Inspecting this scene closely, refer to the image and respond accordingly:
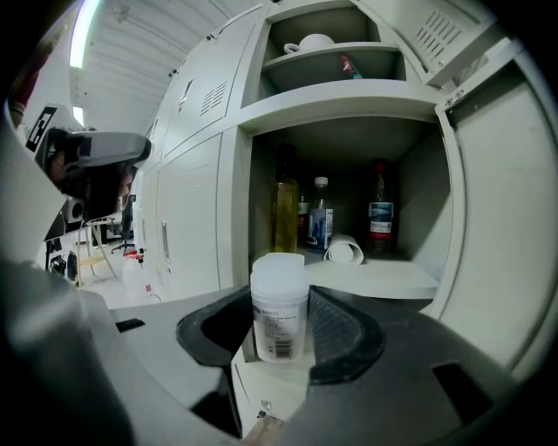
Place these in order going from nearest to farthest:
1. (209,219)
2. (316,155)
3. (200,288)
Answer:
(209,219), (200,288), (316,155)

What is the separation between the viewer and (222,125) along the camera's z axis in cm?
16.7

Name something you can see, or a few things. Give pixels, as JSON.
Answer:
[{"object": "white cup", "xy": [313, 41]}]

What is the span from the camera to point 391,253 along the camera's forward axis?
0.267 m

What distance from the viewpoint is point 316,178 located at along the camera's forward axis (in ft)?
0.961

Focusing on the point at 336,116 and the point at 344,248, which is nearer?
the point at 336,116

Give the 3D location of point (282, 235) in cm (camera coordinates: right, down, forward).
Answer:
(0.5, 2.2, 20.3)

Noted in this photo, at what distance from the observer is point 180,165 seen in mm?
224

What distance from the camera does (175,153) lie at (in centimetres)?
23.9

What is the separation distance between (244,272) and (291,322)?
12.0cm

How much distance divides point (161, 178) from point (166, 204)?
95mm

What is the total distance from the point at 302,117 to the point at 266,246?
0.809 feet

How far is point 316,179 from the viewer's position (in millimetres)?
293

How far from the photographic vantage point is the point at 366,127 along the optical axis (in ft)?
0.549

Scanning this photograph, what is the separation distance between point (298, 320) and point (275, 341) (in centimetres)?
2.6

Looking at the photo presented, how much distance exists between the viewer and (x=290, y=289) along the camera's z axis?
78 millimetres

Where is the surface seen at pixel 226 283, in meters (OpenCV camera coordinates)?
(-0.078, 0.090, 0.174)

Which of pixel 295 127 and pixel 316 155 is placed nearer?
pixel 295 127
